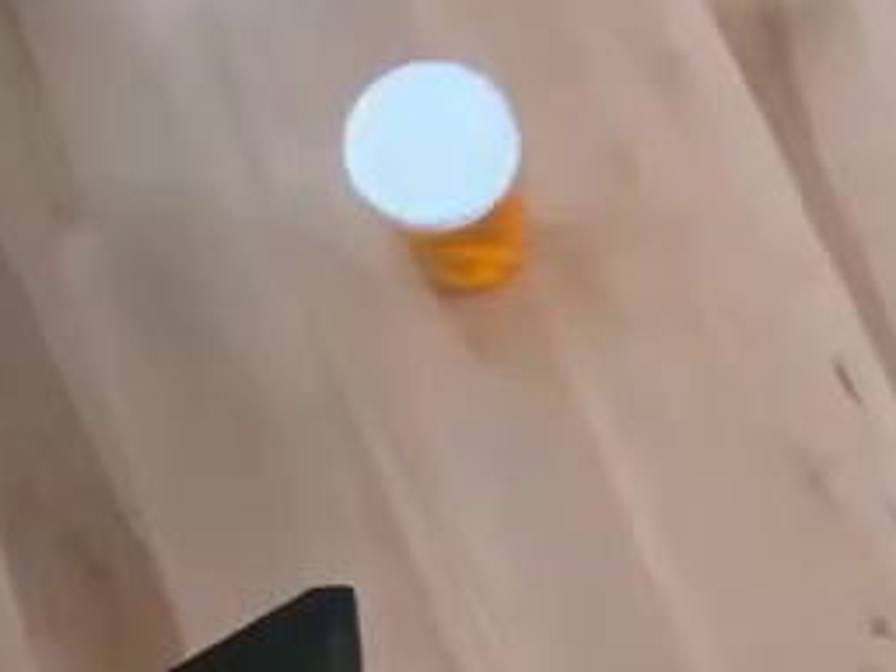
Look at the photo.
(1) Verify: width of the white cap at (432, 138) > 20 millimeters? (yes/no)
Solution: Yes
